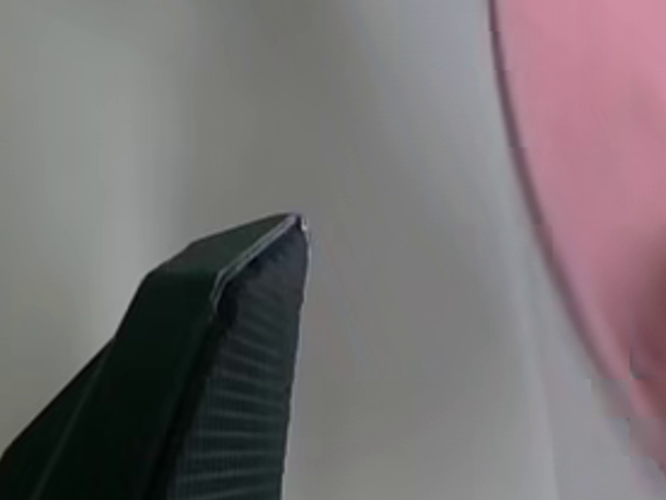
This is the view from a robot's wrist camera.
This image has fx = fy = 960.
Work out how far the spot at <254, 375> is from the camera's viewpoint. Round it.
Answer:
8 cm
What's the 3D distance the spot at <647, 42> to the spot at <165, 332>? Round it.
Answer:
8 cm
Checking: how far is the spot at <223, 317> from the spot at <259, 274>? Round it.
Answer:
1 cm
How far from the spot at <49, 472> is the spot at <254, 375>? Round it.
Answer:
2 cm
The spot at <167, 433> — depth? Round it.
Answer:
7 cm
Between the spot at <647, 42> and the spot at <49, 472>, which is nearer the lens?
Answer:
the spot at <49, 472>
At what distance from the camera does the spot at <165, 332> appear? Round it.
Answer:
7 cm
